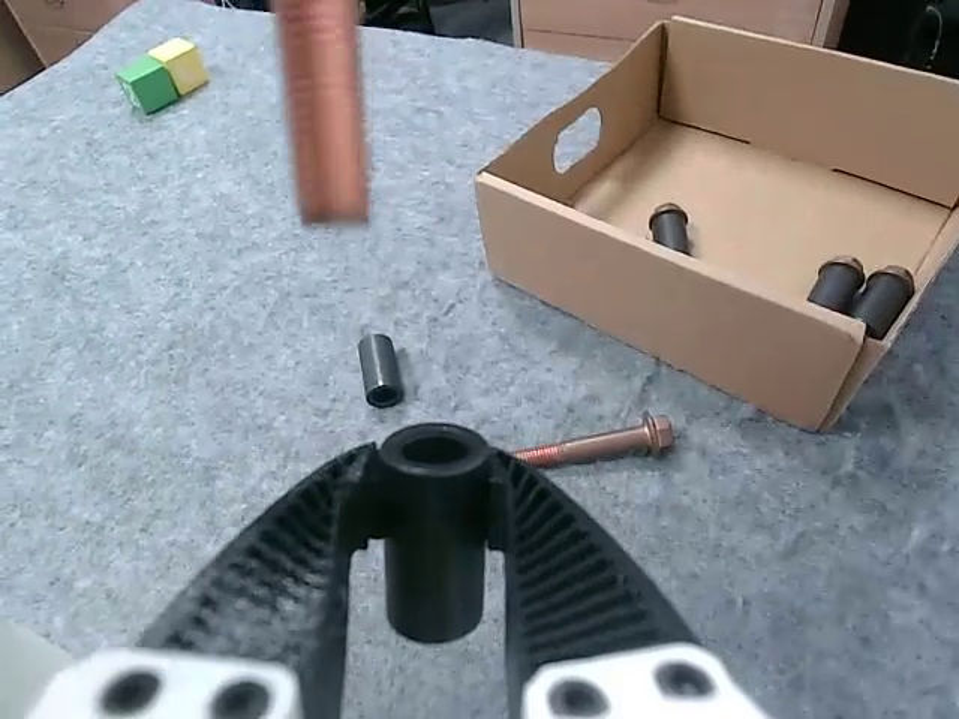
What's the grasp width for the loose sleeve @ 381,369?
0.017 m.
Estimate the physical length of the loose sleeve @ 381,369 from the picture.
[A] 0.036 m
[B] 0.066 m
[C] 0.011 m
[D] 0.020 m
A
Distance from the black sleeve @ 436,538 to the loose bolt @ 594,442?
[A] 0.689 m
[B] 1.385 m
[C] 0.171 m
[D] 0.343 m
C
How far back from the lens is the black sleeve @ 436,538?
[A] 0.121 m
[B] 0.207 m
A
